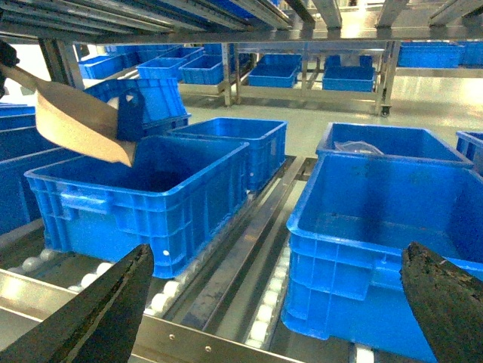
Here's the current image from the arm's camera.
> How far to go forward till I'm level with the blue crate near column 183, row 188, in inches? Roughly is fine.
The approach-axis offset between the TCP and the blue crate near column 183, row 188 is 14 in.
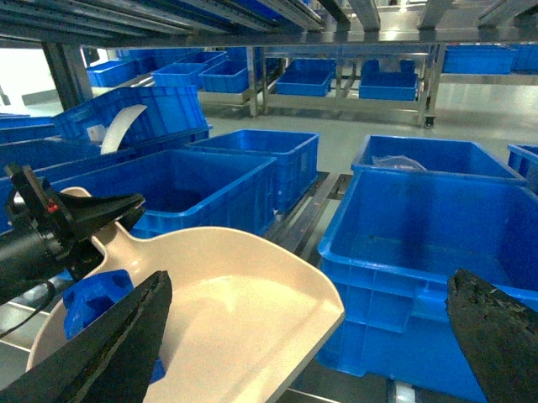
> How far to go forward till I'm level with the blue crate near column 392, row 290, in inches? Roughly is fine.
The approach-axis offset between the TCP and the blue crate near column 392, row 290 is 8 in.
